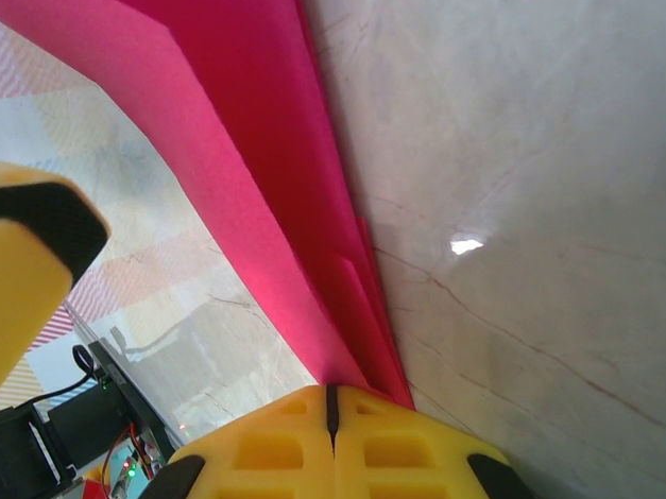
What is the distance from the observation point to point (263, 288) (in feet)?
0.30

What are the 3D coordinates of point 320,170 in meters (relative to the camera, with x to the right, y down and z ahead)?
(-0.002, -0.012, 0.065)

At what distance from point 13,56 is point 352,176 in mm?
234

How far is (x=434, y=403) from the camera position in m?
0.07

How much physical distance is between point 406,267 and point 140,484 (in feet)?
1.50

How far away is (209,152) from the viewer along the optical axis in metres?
0.08

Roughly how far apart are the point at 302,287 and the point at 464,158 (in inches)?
1.55

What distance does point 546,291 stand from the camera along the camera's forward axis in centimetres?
4.9

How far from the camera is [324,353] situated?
8.5 cm

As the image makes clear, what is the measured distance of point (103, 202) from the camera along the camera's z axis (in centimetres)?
19.0

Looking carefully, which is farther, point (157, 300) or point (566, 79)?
point (157, 300)

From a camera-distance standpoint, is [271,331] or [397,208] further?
[271,331]

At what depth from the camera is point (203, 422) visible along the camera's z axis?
0.22m

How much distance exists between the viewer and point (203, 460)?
6.2cm

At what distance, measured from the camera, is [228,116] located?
0.216 feet

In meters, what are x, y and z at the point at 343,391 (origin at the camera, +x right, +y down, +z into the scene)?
(0.002, 0.029, 0.085)

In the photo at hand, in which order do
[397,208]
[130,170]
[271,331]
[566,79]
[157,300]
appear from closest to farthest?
[566,79] < [397,208] < [271,331] < [130,170] < [157,300]

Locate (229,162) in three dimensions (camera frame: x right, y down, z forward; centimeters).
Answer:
(-1.8, -1.5, 7.3)

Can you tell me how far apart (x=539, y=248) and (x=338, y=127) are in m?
0.03

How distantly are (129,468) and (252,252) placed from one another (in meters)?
0.43

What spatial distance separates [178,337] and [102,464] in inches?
11.91

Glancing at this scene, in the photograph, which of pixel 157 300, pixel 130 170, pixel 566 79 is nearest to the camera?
pixel 566 79

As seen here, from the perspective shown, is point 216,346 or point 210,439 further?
point 216,346
